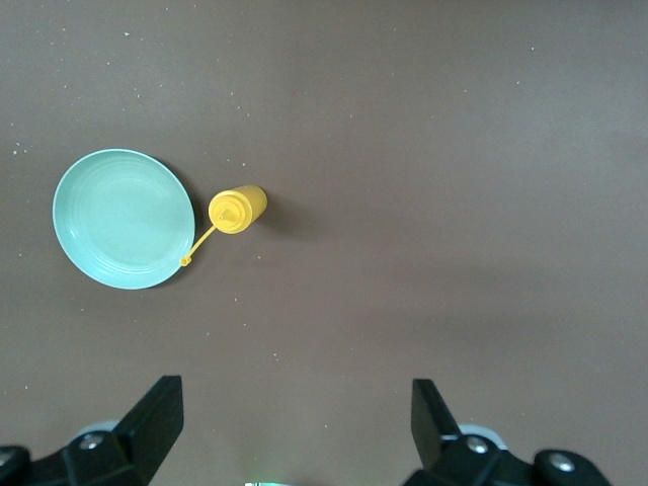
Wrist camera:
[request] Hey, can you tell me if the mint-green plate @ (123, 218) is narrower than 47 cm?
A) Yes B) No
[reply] A) Yes
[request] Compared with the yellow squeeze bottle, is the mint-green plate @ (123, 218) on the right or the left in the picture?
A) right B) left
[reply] B) left
